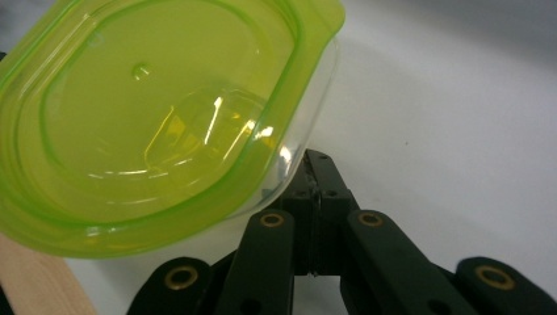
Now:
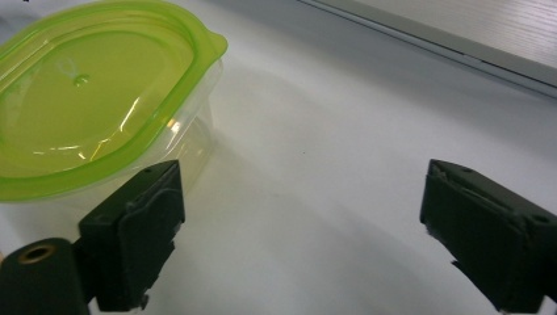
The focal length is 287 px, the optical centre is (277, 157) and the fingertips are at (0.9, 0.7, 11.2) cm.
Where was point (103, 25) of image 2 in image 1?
out of view
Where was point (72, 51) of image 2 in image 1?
[122, 28]
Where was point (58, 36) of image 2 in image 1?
[100, 6]
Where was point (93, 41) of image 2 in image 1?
[144, 12]
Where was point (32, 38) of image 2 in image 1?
[69, 12]
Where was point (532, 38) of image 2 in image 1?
out of view
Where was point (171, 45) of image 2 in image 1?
[251, 14]
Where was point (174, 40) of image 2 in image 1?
[253, 6]
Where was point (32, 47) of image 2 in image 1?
[71, 25]
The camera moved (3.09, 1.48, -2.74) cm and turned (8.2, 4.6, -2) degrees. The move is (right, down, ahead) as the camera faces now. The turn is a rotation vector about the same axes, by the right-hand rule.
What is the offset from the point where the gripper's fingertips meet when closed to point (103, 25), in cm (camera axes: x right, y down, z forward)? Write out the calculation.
Same point in image 1: out of view, so can't triangulate
Depth ≈ 13.8 cm
Right of the camera = (x − centre x) × depth ÷ focal length = (103 − 277) × 13.8 ÷ 287 = -8.4 cm
Down from the camera = (y − centre y) × depth ÷ focal length = (25 − 157) × 13.8 ÷ 287 = -6.3 cm
From the fingertips = (right, down, depth) − fingertips = (-8.4, -6.3, 13.8) − (0.9, 0.7, 11.2) = (-9.3, -7.0, 2.6) cm
Between the fingers? no
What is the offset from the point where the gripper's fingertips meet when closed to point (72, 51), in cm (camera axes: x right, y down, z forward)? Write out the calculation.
Same point in image 1: (122, 28)
Lens distortion: small
With the camera's turn undone = (122, 28) rotated by (-8.2, -4.6, 2) degrees = (104, 64)
Disparity in x = 104 − 72 = 32 px
Pixels from centre = 104 − 277 = -173 px
Depth = (focal length × move right − pixels from centre × move ahead) ÷ disparity = (287 × 3.09 − (-173) × (-2.74)) ÷ 32 = (886.83 − 474.02) ÷ 32 = 412.81 ÷ 32 = 12.9 cm
Right of the camera = (x − centre x) × depth ÷ focal length = (72 − 277) × 12.9 ÷ 287 = -9.2 cm
Down from the camera = (y − centre y) × depth ÷ focal length = (51 − 157) × 12.9 ÷ 287 = -4.8 cm
From the fingertips = (right, down, depth) − fingertips = (-9.2, -4.8, 12.9) − (0.9, 0.7, 11.2) = (-10.1, -5.5, 1.7) cm
Between the fingers? no
